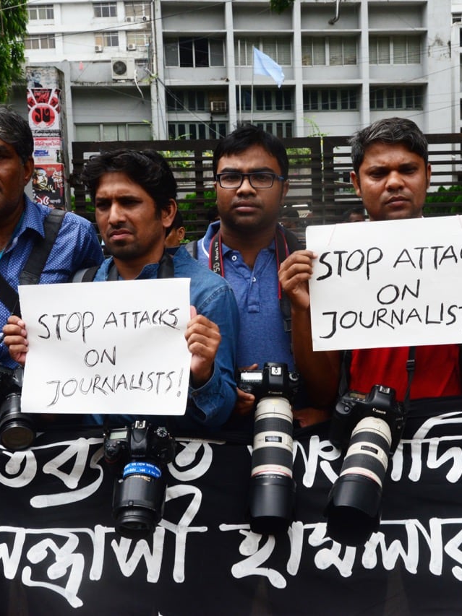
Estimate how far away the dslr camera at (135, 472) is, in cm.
216.0
